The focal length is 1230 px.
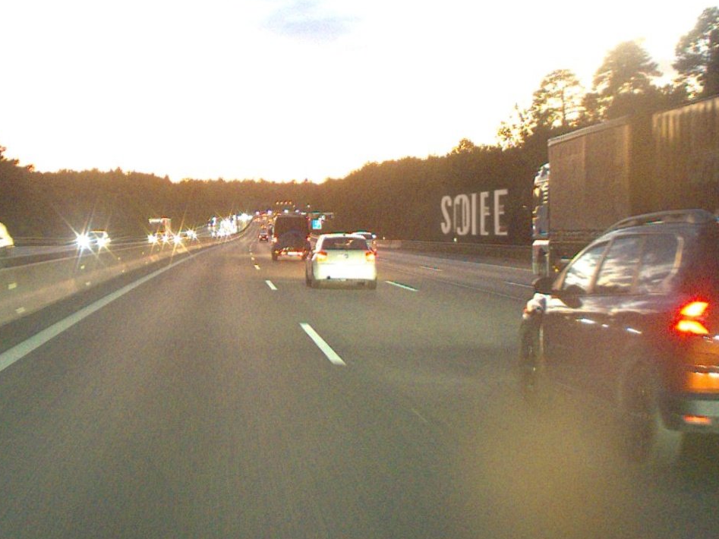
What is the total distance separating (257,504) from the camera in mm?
7002

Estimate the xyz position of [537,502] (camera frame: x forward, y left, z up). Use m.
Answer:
(7.40, -1.04, -1.31)

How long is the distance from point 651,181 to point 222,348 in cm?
1329

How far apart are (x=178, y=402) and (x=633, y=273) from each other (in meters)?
4.25

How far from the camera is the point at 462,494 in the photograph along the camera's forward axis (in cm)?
748

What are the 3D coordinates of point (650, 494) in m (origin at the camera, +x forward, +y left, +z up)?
(7.72, -1.76, -1.30)

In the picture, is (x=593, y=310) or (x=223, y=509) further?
(x=593, y=310)

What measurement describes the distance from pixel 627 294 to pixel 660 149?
1811 cm

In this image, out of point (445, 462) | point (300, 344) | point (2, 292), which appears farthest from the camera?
point (2, 292)

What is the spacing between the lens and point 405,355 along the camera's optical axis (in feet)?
52.5

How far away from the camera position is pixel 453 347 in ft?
56.3

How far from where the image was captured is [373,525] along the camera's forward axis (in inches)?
260

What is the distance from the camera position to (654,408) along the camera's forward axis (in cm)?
823

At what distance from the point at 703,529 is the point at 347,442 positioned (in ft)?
10.3

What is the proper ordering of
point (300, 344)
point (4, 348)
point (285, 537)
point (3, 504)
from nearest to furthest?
1. point (285, 537)
2. point (3, 504)
3. point (4, 348)
4. point (300, 344)

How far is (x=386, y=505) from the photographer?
280 inches

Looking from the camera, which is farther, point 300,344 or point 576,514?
point 300,344

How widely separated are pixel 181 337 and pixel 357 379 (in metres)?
5.42

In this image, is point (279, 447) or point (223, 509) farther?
point (279, 447)

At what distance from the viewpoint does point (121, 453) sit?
28.1ft

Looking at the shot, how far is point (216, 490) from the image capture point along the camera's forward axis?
7.46 meters

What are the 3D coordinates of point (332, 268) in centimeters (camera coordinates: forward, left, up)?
(3151, 71, 3)

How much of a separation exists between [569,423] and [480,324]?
11.0m
